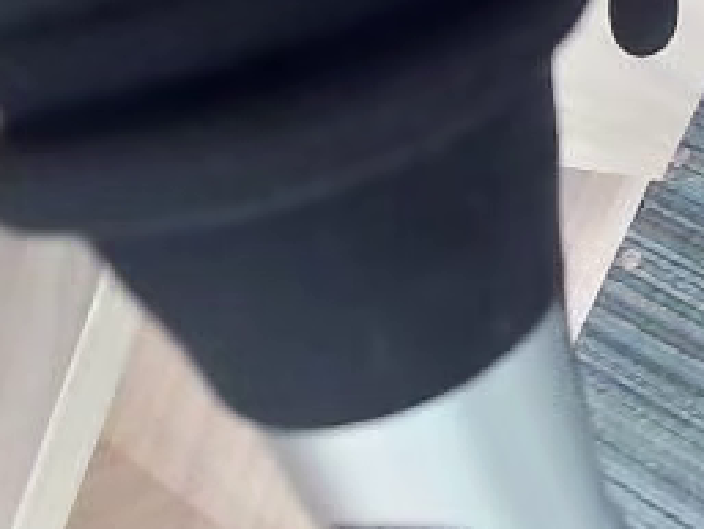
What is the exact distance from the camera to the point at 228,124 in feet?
0.145

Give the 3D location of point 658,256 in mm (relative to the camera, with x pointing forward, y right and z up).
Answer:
(584, 225, 5)

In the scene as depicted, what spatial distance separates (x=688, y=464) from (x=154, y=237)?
60.9 cm

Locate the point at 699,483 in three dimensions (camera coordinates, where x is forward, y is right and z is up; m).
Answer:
(0.576, 0.252, -0.162)

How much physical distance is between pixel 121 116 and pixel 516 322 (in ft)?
0.082

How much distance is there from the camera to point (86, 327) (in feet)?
0.728

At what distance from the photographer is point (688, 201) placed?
570 mm

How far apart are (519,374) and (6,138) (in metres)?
0.032

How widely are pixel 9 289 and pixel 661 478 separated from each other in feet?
1.641

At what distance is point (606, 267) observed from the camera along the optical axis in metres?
0.594

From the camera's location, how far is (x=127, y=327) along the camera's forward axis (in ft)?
0.761

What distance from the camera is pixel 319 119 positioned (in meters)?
0.043

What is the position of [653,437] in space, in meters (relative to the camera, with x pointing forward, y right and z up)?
(0.593, 0.222, -0.130)

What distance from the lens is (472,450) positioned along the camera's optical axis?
0.053 metres

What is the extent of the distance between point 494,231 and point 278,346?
1.5cm

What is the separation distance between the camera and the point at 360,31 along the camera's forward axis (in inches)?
1.67

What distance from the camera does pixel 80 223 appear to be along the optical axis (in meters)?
0.050
